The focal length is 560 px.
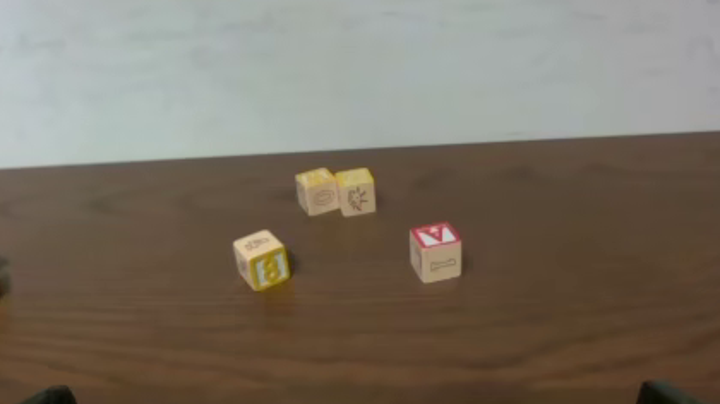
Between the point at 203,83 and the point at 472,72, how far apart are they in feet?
0.921

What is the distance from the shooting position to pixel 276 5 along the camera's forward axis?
21.76 inches

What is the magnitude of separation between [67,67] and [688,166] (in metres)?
0.633

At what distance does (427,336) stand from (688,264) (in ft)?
0.638

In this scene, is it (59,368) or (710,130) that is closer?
(59,368)

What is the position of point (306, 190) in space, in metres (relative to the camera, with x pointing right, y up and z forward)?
(-0.047, 0.009, 0.483)

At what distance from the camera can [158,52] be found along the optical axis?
58.2 cm

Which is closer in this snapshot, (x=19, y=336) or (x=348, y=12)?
(x=19, y=336)

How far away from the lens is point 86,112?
62.2 centimetres

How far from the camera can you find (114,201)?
0.556 m

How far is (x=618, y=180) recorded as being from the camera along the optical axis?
0.504 meters

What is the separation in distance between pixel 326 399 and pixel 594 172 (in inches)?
13.64

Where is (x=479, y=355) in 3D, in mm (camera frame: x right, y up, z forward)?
(71, -92, 330)

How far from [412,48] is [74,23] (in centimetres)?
35.0

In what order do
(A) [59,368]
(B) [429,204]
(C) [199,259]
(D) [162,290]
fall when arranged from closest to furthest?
(A) [59,368]
(D) [162,290]
(C) [199,259]
(B) [429,204]

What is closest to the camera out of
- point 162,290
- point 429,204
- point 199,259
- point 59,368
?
point 59,368

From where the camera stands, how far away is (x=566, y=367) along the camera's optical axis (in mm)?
317

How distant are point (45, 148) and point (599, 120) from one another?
620 millimetres

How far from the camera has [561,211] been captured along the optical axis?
0.465 metres

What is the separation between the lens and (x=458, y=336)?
345 millimetres

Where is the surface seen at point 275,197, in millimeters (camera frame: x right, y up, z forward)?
(-81, 4, 532)

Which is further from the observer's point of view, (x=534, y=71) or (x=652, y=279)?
(x=534, y=71)

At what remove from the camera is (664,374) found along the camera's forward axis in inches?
12.04
